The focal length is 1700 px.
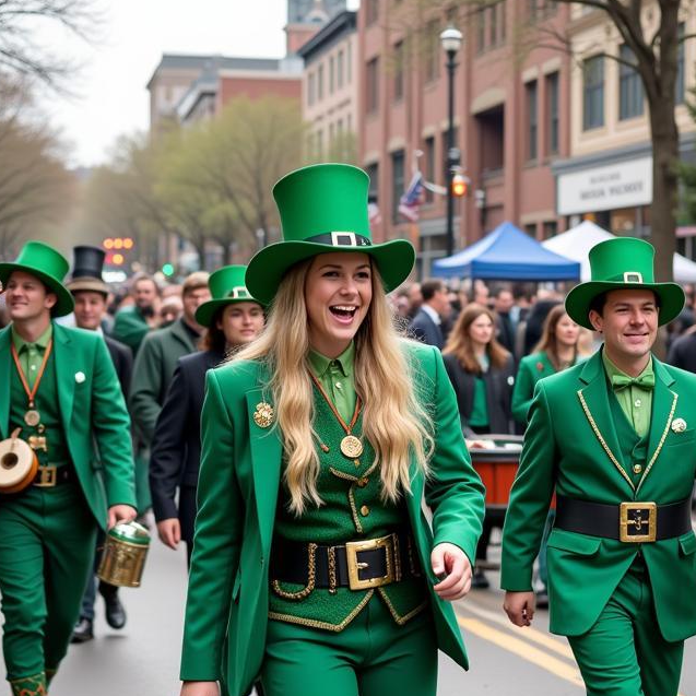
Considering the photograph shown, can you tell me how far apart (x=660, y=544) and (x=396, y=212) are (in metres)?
59.4

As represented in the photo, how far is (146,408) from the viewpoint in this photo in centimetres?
1039

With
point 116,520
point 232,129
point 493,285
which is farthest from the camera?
point 232,129

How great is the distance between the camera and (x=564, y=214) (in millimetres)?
44442

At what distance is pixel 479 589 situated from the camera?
12150 millimetres

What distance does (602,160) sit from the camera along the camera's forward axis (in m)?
41.5

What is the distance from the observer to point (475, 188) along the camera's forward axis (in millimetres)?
53049

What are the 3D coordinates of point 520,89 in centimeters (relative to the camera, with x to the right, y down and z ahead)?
(496, -743, 4889)

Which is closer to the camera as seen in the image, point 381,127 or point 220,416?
point 220,416

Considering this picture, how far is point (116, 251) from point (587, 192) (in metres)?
26.6

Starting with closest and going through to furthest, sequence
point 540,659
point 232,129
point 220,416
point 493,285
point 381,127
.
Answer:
point 220,416 → point 540,659 → point 493,285 → point 381,127 → point 232,129

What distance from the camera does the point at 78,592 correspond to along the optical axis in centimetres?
719

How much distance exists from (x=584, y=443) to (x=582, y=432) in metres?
0.04

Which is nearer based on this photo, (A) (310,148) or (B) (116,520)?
(B) (116,520)

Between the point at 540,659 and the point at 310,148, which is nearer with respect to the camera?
the point at 540,659

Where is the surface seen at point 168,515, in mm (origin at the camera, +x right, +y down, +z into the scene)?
(-807, 753, 7644)

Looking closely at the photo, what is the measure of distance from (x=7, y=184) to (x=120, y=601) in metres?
65.2

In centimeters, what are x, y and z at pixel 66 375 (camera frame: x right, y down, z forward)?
(-120, 12, 729)

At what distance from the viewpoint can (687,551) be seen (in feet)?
17.5

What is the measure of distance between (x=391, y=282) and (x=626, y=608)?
1504 millimetres

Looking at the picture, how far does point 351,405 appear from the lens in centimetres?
433

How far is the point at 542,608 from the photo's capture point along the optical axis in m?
11.1

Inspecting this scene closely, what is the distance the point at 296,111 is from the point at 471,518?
7637 centimetres
